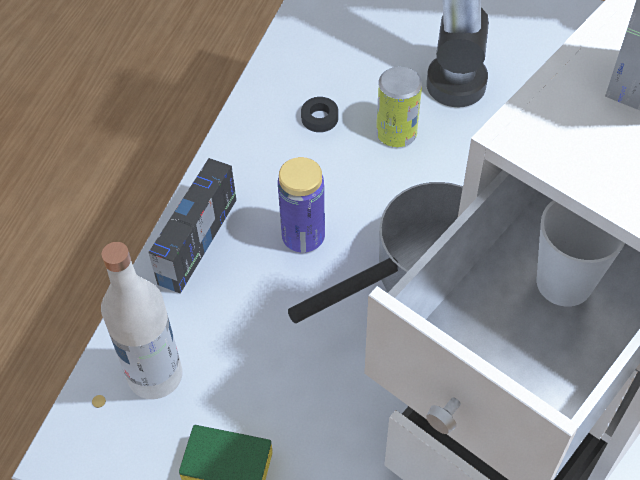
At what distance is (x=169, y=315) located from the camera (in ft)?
4.71

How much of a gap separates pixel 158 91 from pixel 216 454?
153.0 cm

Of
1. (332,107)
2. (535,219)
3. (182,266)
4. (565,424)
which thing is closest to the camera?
(565,424)

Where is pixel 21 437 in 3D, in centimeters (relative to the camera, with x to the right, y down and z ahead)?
(-61.9, 40.9, 208.5)

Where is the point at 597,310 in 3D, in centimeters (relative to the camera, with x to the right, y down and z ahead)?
(28.1, 7.1, 101.7)

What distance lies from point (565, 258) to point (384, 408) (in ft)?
1.58

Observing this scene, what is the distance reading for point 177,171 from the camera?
247.5 centimetres

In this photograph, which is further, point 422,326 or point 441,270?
point 441,270

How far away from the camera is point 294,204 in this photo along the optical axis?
1.39m

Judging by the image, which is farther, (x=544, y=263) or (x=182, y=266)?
(x=182, y=266)

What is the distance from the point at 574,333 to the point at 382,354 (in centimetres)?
21.2

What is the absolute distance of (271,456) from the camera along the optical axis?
51.50 inches

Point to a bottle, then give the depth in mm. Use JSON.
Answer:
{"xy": [139, 327], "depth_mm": 1206}

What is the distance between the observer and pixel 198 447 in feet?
4.20

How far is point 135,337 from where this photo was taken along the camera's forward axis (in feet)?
4.00

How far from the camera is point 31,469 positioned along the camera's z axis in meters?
1.31

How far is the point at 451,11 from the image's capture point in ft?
4.95

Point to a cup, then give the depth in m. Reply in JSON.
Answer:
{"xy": [576, 241], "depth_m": 1.022}

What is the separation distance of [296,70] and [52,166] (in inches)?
39.77
